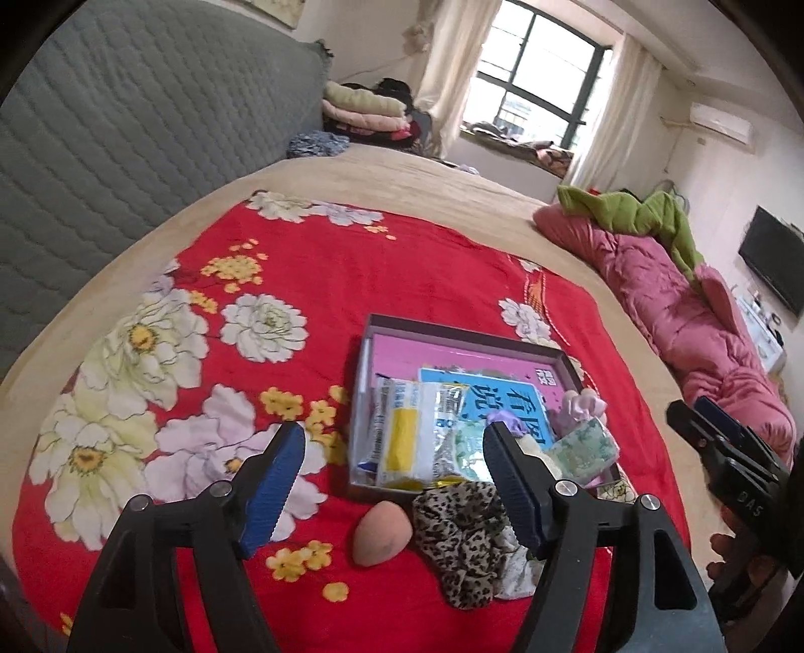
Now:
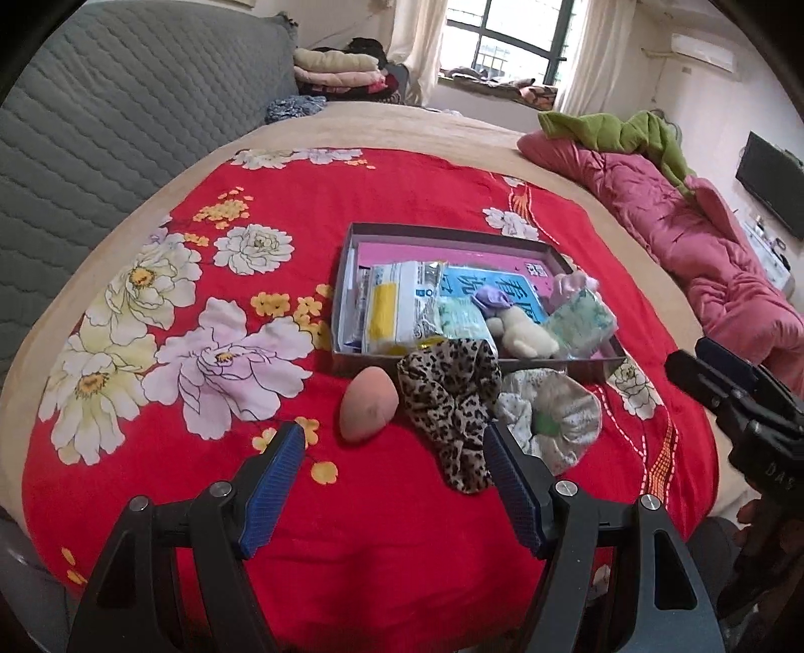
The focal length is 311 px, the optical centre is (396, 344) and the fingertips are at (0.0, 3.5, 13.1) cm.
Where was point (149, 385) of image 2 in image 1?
[152, 477]
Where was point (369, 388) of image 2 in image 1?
[385, 527]
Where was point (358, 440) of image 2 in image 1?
[369, 565]
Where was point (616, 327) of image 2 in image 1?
[618, 456]
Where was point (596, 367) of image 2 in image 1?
[592, 491]
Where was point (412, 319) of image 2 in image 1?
[431, 454]
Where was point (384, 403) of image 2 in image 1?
[399, 540]
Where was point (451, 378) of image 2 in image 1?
[463, 516]
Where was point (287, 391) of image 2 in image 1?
[300, 512]
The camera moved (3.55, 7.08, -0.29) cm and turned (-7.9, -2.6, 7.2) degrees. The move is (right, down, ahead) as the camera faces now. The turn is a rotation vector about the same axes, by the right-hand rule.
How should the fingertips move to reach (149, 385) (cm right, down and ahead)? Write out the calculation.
Same point in image 1: (152, 477)
Lens distortion: too large to triangulate
Depth: about 20.2 cm
Right of the camera: about -21.1 cm
Down from the camera: about 3.5 cm
From the fingertips = (right, down, depth) - fingertips = (-21.1, 3.5, 20.2) - (0.0, 3.5, 13.1) = (-21.1, 0.0, 7.1) cm
If I closed now, would that point be between the fingertips? no
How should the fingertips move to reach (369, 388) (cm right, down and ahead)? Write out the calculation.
Same point in image 1: (385, 527)
Lens distortion: too large to triangulate
Depth: about 21.3 cm
Right of the camera = (x - centre x) * depth / focal length = (369 - 396) * 21.3 / 311 = -1.8 cm
Down from the camera = (y - centre y) * depth / focal length = (388 - 344) * 21.3 / 311 = 3.0 cm
From the fingertips = (right, down, depth) - fingertips = (-1.8, 3.0, 21.3) - (0.0, 3.5, 13.1) = (-1.8, -0.5, 8.2) cm
If I closed now, would that point be between the fingertips? no
